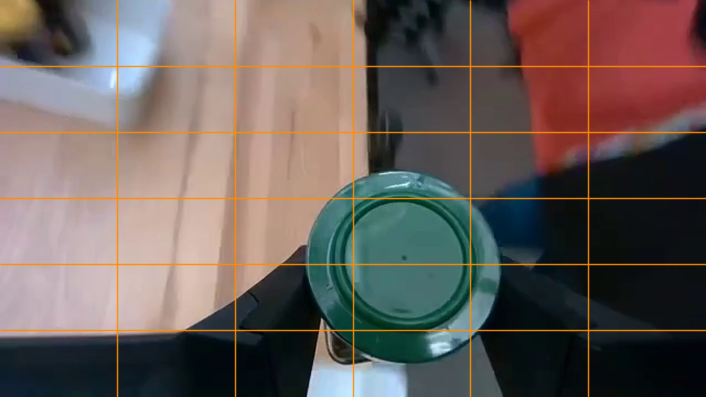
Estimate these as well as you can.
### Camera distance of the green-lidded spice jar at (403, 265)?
The depth is 80 mm.

